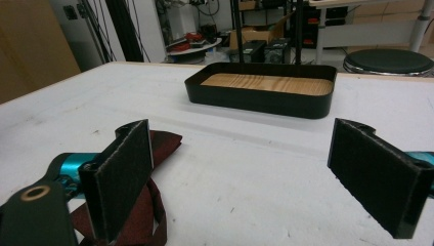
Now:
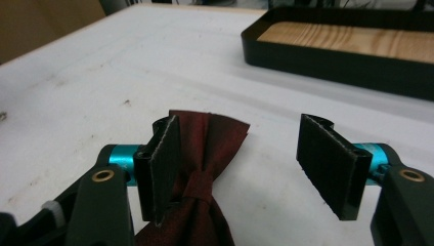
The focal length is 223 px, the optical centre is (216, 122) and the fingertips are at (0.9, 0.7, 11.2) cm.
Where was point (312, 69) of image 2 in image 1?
[232, 102]
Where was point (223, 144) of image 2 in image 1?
[161, 146]
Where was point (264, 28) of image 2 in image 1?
[205, 77]
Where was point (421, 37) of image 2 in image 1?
[302, 81]
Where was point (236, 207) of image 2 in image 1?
[168, 185]
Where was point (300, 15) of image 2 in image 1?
[230, 68]
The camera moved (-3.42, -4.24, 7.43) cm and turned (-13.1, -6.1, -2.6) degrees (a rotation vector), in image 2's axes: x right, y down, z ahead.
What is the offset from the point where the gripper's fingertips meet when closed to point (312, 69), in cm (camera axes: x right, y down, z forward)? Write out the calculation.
In image 1: (232, 102)
Lens distortion: small
With the camera's turn undone = (232, 102) rotated by (13.1, 6.1, 2.6) degrees = (260, 49)
Disparity in x = 260 - 312 = -52 px
Pixels from centre = 260 - 216 = 44 px
Depth = (focal length * move right - pixels from centre * move ahead) / disparity = (223 * (-3.42) - 44 * 7.43) / (-52) = (-762.66 - 326.92) / (-52) = -1089.58 / (-52) = 21.0 cm
Right of the camera = (x - centre x) * depth / focal length = (312 - 216) * 21.0 / 223 = 9.0 cm
Down from the camera = (y - centre y) * depth / focal length = (69 - 122) * 21.0 / 223 = -5.0 cm
Offset = (right, down, depth) - fingertips = (9.0, -5.0, 21.0) - (0.9, 0.7, 11.2) = (8.1, -5.7, 9.8) cm
Would the fingertips close on that exact spot? no
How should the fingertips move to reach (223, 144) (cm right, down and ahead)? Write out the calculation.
In image 1: (161, 146)
Lens distortion: small
With the camera's turn undone = (161, 146) rotated by (13.1, 6.1, 2.6) degrees = (186, 93)
Disparity in y = 93 - 144 = -51 px
Pixels from centre = 93 - 122 = -29 px
Depth = (focal length * move down - pixels from centre * move ahead) / disparity = (223 * (-4.24) - (-29) * 7.43) / (-51) = (-945.52 - (-215.47)) / (-51) = -730.05 / (-51) = 14.3 cm
Right of the camera = (x - centre x) * depth / focal length = (223 - 216) * 14.3 / 223 = 0.4 cm
Down from the camera = (y - centre y) * depth / focal length = (144 - 122) * 14.3 / 223 = 1.4 cm
Offset = (right, down, depth) - fingertips = (0.4, 1.4, 14.3) - (0.9, 0.7, 11.2) = (-0.5, 0.7, 3.1) cm
Would the fingertips close on that exact spot? no
